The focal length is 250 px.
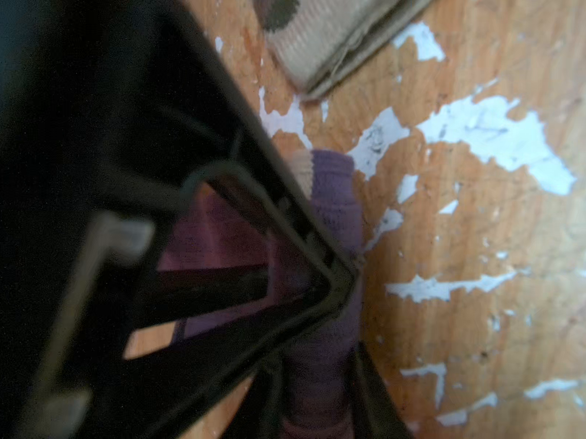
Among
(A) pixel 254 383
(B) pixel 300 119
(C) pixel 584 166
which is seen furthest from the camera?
(B) pixel 300 119

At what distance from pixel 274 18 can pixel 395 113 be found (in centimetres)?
5.5

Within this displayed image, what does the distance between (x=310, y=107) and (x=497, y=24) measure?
0.059 meters

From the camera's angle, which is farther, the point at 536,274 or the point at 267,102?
the point at 267,102

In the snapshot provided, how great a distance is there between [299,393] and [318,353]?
14 millimetres

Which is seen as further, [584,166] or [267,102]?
[267,102]

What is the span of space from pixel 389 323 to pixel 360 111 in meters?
0.073

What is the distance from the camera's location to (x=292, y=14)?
3.31 inches

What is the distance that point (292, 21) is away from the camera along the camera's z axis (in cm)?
8.2

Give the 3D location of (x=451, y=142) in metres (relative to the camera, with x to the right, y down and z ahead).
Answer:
(0.047, -0.021, 0.068)

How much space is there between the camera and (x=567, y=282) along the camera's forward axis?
57mm

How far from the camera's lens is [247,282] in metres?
0.086

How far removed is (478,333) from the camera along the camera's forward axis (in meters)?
0.072

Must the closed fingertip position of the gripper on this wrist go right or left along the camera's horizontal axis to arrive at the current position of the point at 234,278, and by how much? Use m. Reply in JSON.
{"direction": "left", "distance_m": 0.026}

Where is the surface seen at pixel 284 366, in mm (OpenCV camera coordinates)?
(-2, 45, 83)

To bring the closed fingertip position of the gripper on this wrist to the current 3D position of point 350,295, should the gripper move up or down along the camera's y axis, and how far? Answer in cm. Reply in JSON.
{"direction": "up", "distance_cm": 2.5}

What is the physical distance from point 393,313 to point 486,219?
0.141 feet

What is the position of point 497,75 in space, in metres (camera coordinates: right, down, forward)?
(0.054, -0.035, 0.059)

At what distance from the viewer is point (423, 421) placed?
0.287 ft

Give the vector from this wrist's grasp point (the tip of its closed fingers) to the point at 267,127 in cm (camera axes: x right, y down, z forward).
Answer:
(-1.8, -8.6, 1.4)

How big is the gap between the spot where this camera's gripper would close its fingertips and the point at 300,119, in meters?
0.086

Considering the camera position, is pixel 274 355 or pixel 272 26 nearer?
pixel 274 355

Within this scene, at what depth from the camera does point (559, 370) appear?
0.200ft

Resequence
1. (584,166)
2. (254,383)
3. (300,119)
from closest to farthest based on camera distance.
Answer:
(584,166), (254,383), (300,119)

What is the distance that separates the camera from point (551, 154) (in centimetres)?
5.5

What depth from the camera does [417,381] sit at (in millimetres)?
86

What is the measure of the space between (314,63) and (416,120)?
0.036 meters
